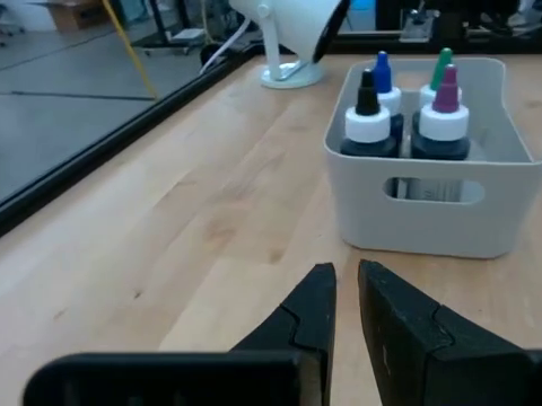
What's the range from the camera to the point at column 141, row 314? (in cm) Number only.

25.7

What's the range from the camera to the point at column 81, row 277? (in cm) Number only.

29.5

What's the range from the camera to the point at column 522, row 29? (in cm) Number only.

59.3

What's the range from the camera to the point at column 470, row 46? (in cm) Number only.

60.5

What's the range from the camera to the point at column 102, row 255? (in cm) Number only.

31.3

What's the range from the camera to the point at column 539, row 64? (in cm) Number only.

53.2

